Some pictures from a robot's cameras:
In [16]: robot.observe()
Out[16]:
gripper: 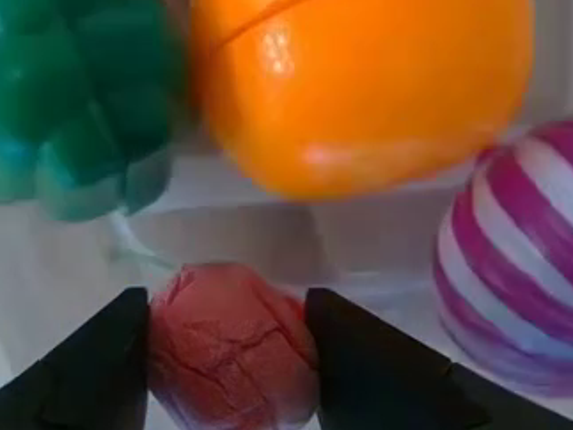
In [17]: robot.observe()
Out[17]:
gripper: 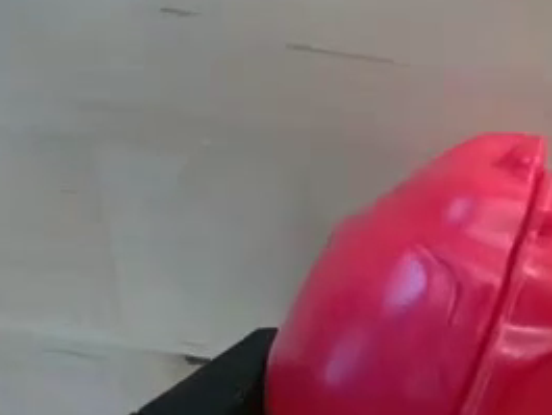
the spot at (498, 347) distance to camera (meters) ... 0.067
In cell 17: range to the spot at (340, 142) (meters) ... 0.106
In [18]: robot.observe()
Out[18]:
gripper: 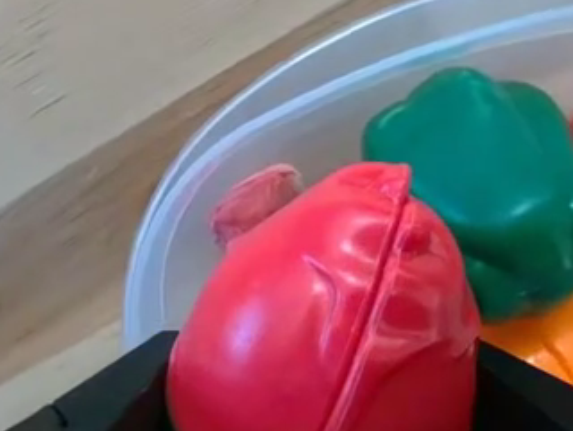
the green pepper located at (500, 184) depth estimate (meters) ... 0.106
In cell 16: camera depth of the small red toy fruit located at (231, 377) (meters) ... 0.088
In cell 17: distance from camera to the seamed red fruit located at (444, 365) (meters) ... 0.068
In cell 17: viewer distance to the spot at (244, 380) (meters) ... 0.085
